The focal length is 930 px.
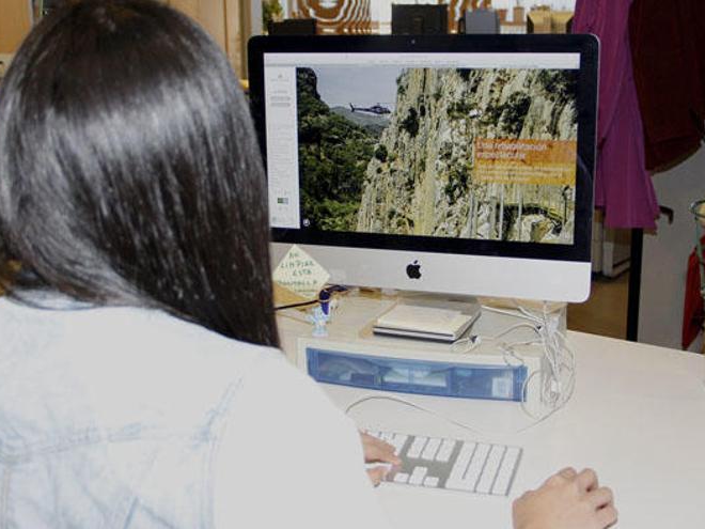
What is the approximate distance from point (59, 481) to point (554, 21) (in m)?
4.16

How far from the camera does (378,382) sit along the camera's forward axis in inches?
58.1

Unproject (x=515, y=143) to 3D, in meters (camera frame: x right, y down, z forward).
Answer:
(0.25, -0.19, 1.44)

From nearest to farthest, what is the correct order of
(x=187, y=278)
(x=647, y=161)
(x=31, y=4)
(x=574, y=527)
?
(x=187, y=278) → (x=574, y=527) → (x=647, y=161) → (x=31, y=4)

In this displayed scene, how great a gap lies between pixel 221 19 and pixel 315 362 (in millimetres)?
4332

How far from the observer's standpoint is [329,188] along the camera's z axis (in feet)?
5.14

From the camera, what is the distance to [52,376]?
0.69 metres

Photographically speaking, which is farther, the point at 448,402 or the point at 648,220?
the point at 648,220

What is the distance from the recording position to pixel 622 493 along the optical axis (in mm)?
1157

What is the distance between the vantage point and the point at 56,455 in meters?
0.69

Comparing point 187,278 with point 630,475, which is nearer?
point 187,278

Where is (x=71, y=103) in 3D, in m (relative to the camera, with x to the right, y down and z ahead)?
(-0.21, -0.12, 0.68)

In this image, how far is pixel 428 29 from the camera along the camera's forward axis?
5.54ft

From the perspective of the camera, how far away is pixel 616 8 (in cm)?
277

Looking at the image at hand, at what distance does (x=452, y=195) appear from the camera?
148 cm

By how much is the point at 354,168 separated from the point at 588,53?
1.36 ft

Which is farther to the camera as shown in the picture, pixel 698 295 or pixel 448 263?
pixel 698 295

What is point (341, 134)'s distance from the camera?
5.03ft

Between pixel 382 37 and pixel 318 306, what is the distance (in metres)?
0.47

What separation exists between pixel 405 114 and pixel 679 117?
1581 millimetres

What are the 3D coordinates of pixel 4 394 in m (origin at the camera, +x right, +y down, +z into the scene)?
(-0.26, 0.10, 0.70)

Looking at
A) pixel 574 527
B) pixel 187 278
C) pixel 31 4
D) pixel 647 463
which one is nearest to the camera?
pixel 187 278

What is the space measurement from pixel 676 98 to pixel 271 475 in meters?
2.42
